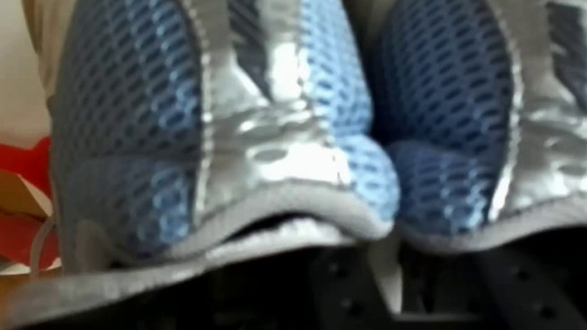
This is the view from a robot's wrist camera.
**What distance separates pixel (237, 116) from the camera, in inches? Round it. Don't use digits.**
four inches

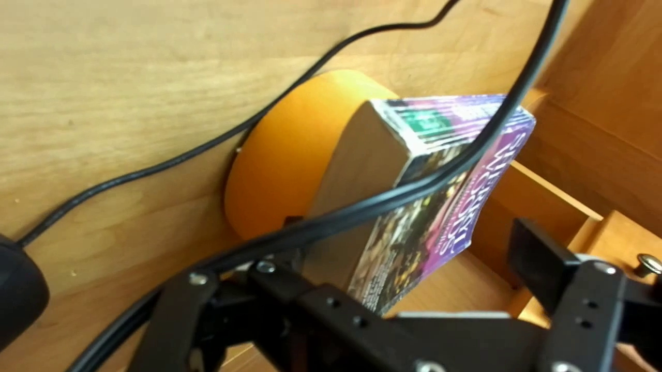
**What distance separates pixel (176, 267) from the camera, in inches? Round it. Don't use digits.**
eight inches

